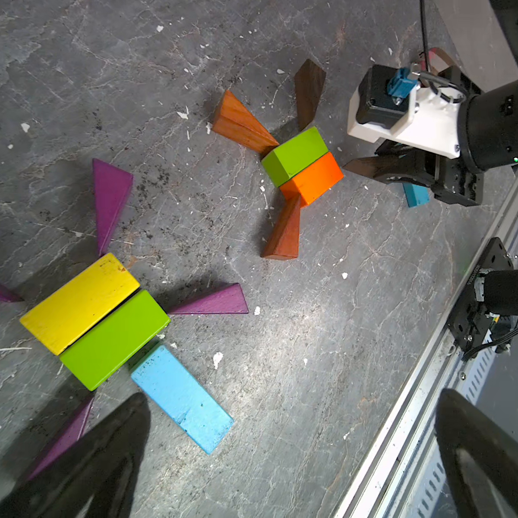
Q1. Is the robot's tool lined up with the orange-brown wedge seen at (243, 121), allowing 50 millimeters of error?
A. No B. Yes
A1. A

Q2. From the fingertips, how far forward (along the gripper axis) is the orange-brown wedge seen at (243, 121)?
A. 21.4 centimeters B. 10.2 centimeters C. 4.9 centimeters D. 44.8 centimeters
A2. A

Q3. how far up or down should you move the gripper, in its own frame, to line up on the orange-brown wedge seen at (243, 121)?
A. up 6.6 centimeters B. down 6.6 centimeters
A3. A

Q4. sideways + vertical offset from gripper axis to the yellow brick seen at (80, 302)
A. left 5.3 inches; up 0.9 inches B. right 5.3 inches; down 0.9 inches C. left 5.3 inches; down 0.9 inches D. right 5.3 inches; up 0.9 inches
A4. C

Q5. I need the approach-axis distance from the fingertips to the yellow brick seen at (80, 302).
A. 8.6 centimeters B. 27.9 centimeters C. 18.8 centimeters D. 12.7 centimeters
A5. A

